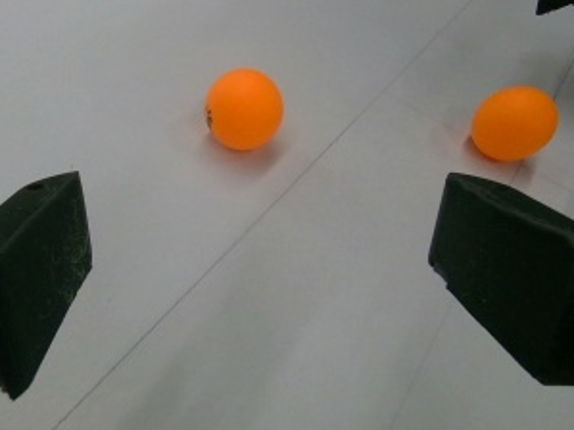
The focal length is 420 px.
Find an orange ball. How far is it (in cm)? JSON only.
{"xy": [515, 119], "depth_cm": 21.7}
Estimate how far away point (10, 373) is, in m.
0.071
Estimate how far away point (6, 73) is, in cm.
23.8
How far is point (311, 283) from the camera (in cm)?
18.2
